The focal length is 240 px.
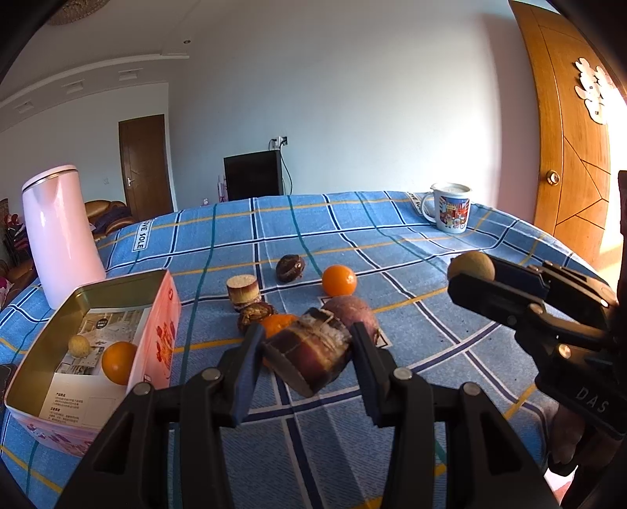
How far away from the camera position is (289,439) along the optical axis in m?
0.116

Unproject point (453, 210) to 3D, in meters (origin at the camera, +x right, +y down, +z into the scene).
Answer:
(0.308, -0.120, 0.425)

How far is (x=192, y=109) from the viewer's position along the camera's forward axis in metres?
2.480

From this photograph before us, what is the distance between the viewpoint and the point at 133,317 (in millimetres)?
221

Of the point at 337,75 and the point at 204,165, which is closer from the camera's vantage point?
the point at 337,75

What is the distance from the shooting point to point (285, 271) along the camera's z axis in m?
0.282

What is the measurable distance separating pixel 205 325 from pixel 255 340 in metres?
0.142

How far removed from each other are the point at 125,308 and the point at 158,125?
178.40 inches

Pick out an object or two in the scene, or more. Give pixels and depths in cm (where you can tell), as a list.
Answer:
- pink kettle (59, 235)
- short cut cylinder (243, 288): 23.1 cm
- purple-brown root (351, 313): 15.7 cm

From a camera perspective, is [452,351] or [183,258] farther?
[183,258]

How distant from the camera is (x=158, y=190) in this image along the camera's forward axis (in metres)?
3.536

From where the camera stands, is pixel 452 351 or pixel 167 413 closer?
pixel 167 413

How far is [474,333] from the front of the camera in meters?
0.181

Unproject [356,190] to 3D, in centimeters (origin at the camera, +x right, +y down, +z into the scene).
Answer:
(31.2, -49.0, 143.1)

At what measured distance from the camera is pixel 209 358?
6.98 inches

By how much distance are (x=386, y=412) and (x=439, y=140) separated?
131.4cm

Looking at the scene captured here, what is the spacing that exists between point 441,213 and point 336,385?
449mm

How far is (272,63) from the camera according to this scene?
1.408m
